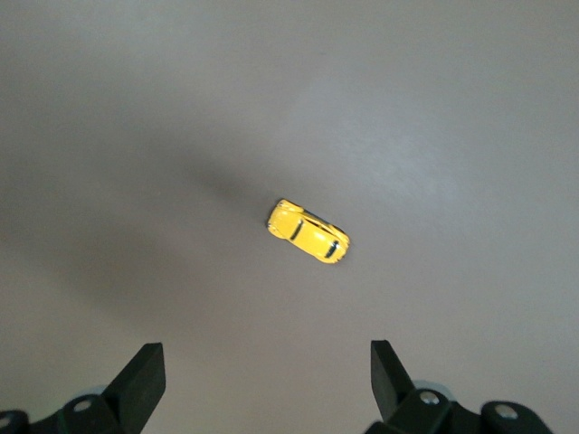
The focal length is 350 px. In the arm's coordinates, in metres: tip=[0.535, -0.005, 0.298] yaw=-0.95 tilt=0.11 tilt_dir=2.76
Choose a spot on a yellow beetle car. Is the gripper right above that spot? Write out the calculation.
Yellow beetle car: at (292, 223)
Where the gripper would land: (300, 231)
Offset right in the picture ≈ -0.009 m
Offset up in the picture ≈ 0.009 m
Picture right, in the arm's axes = (cos(yaw), sin(yaw)) = (cos(-0.95), sin(-0.95)) = (0.582, -0.813)
Picture up, in the arm's axes = (-sin(yaw), cos(yaw)) = (0.813, 0.582)
Move = offset right · picture right + offset up · picture up = -0.009 · (0.582, -0.813) + 0.009 · (0.813, 0.582) = (0.002, 0.013) m
Goal = tip + move = (0.535, -0.005) + (0.002, 0.013) = (0.537, 0.008) m
Distance to move = √(0.002² + 0.013²) = 0.013 m
Lined up (within 0.02 m)? 0.013 < 0.02, so yes
